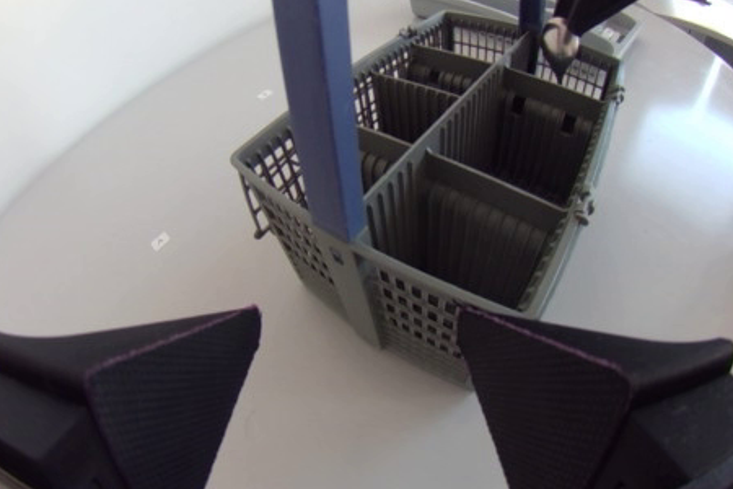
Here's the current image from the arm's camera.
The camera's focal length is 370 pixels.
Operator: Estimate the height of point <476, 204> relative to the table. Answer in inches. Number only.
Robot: 4.0
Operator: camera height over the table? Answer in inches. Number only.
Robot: 8.7
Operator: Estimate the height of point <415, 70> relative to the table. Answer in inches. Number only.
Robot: 3.8
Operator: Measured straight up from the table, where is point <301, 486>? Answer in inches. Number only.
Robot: 0.0
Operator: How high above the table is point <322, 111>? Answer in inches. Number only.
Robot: 6.6
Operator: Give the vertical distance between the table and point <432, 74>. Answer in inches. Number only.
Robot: 3.7
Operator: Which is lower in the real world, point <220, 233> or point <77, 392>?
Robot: point <220, 233>
